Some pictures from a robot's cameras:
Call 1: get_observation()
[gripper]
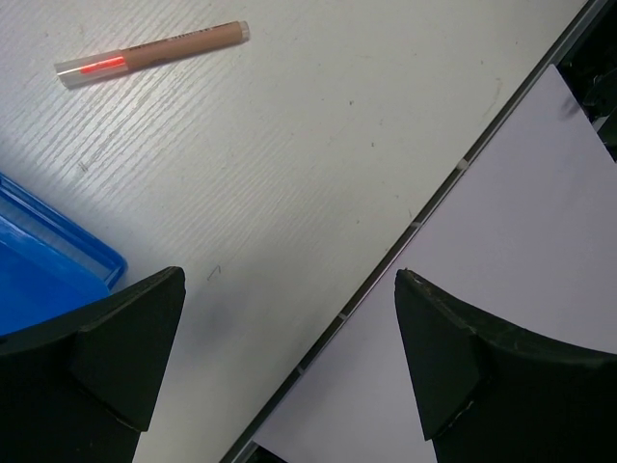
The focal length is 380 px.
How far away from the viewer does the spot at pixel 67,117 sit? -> 22.9cm
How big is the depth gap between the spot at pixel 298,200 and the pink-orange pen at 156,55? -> 4.1cm
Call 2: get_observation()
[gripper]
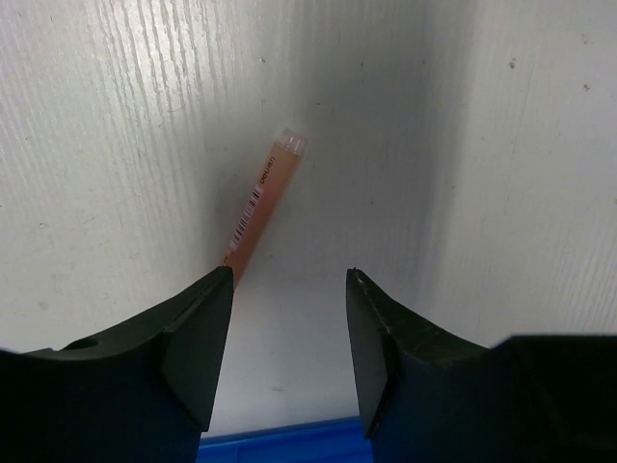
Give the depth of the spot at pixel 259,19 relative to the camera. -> 13.0cm
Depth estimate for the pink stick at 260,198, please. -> 15.5cm
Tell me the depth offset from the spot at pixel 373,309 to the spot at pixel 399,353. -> -2.9cm
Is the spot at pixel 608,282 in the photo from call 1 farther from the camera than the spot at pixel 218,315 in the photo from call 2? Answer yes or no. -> yes
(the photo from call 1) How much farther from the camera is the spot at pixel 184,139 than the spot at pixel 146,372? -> 13.4cm
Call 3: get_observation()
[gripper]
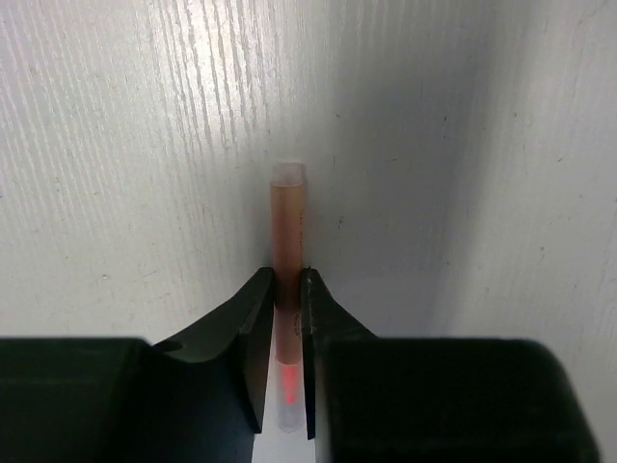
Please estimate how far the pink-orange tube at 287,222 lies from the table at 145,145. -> 5.6cm
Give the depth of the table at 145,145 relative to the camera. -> 13.1cm
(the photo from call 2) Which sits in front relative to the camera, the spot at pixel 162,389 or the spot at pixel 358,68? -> the spot at pixel 162,389
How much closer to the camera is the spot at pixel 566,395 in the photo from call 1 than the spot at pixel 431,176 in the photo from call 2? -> 10.8cm
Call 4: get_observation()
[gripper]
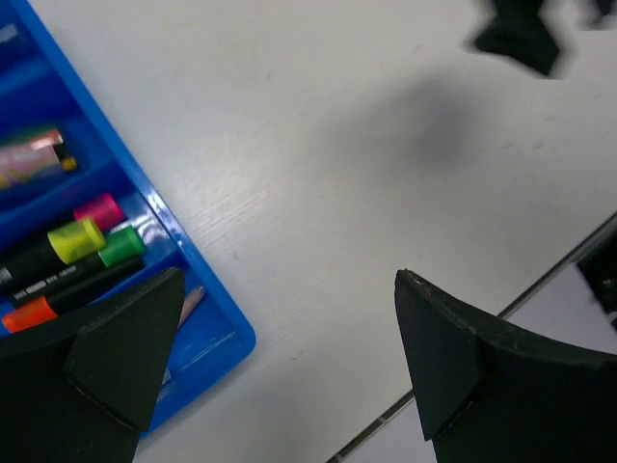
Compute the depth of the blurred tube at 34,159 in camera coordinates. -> 28.1cm
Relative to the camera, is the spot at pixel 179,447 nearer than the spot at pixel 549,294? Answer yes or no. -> yes
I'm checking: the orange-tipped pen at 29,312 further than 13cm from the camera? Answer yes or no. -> yes
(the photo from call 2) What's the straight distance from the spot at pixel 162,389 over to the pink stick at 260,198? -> 9.1cm
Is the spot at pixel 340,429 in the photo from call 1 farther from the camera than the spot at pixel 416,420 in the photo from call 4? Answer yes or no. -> no
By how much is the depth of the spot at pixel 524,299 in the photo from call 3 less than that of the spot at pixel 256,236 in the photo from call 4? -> 20.3cm
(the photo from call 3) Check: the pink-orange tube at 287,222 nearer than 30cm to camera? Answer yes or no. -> yes
